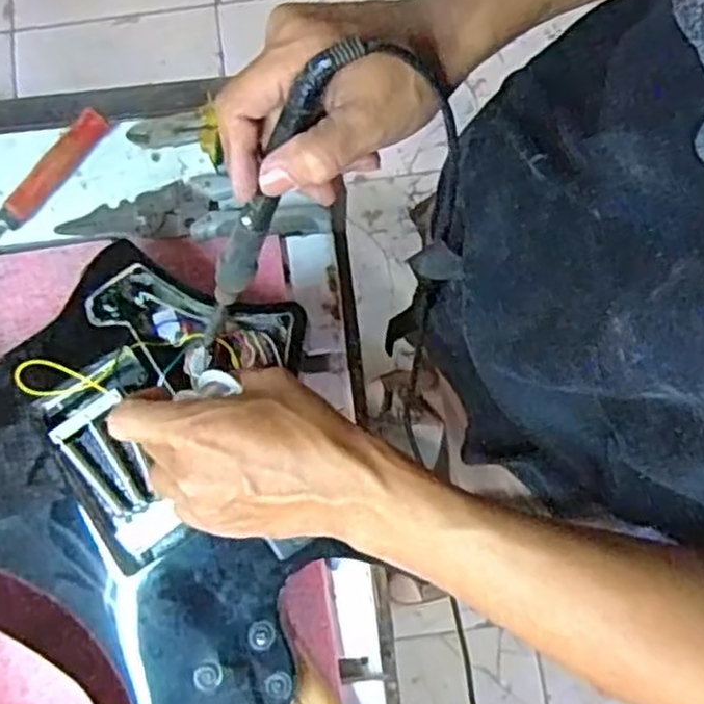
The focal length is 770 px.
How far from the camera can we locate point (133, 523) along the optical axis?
474 mm

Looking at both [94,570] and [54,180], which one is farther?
[54,180]

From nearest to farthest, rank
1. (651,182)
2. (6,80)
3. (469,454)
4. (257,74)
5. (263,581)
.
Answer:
(651,182) < (257,74) < (263,581) < (469,454) < (6,80)

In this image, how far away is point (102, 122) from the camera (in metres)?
0.551

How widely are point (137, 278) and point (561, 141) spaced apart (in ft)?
0.921

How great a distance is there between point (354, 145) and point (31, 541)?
307mm

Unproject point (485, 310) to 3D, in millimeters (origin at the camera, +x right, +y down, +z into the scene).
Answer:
(69, -22, 403)

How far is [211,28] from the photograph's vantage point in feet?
4.616

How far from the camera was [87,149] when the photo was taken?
0.549m

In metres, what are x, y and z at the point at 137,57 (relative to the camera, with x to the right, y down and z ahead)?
(-0.400, -0.548, 1.399)

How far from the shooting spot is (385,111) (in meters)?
0.347

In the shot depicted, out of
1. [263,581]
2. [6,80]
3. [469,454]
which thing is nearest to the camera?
[263,581]

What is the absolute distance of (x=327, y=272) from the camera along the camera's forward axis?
559mm

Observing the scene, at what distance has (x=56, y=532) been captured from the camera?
46.3 centimetres

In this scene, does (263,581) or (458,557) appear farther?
(263,581)

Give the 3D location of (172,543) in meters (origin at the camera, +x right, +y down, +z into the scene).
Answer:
(-0.110, 0.116, 0.467)

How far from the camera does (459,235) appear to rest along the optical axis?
44.1cm

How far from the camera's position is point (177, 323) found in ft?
1.619

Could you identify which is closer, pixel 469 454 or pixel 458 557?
pixel 458 557

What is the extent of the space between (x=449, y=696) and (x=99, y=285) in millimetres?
1035

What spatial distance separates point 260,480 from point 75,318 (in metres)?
0.184

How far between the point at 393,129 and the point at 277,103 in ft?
0.180

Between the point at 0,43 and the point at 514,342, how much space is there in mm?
1354
